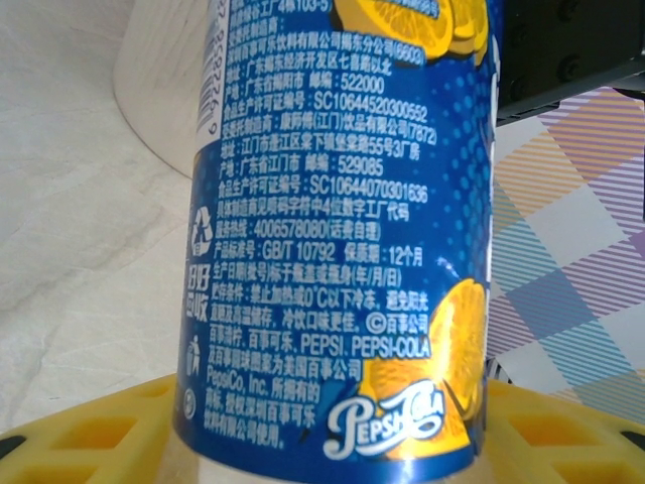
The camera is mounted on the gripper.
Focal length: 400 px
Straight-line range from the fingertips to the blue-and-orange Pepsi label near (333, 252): 4.9cm.
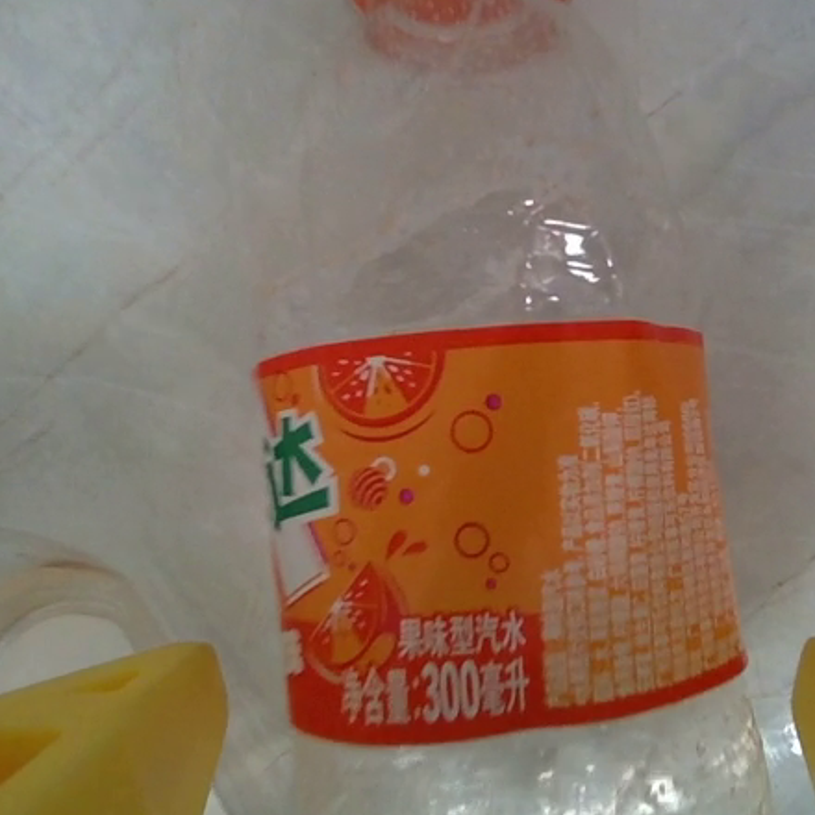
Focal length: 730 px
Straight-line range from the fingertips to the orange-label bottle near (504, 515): 3.1cm.
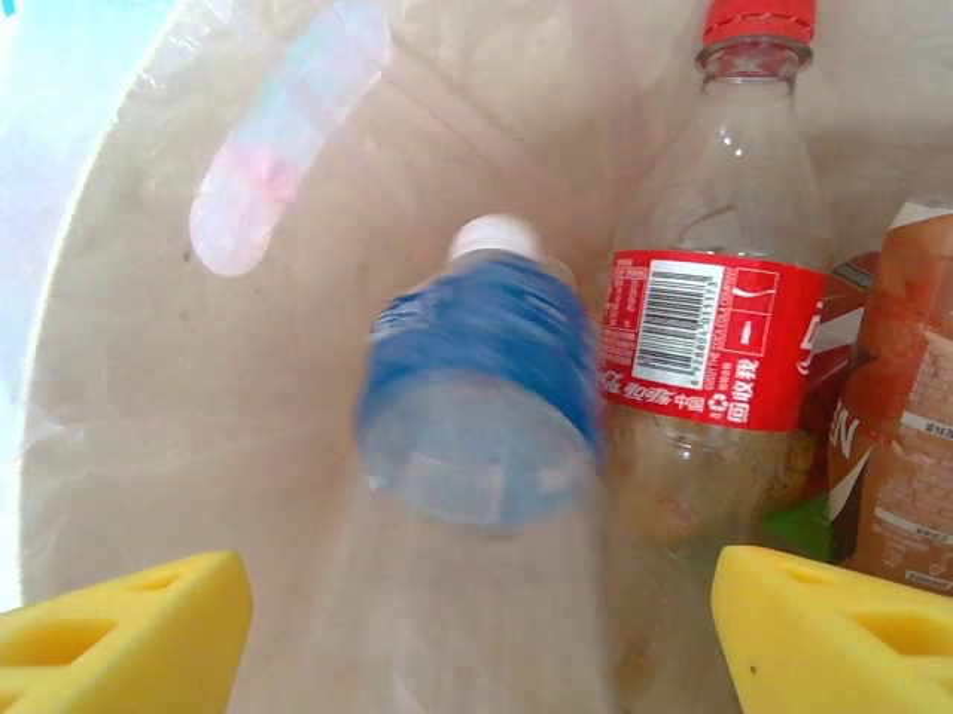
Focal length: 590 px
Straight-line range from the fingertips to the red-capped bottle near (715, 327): 10.7cm.
